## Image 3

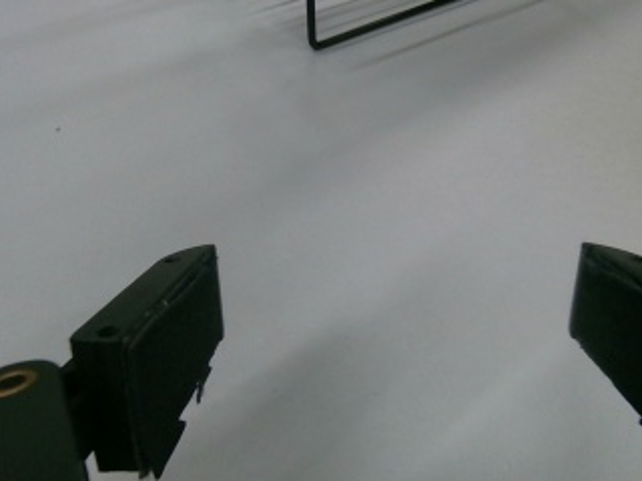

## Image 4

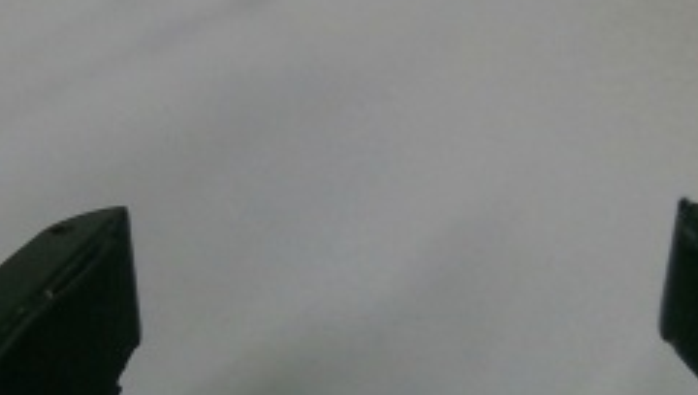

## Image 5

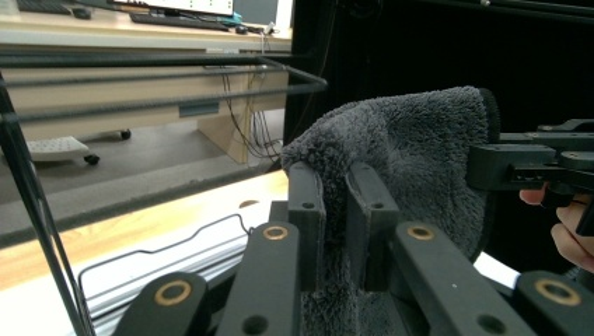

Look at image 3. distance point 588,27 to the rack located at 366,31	13.9 cm.
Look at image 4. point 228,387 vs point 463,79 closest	Point 228,387.
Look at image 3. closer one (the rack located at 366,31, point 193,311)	Point 193,311.
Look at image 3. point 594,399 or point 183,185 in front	Point 594,399.
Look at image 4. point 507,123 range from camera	17.9 cm.
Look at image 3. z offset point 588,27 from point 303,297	10.4 cm.
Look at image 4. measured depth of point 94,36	18.9 cm.
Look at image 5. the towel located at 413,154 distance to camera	16.2 cm.
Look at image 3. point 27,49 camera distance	23.0 cm.
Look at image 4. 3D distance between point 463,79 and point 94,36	11.2 cm.
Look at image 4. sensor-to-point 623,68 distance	19.6 cm.
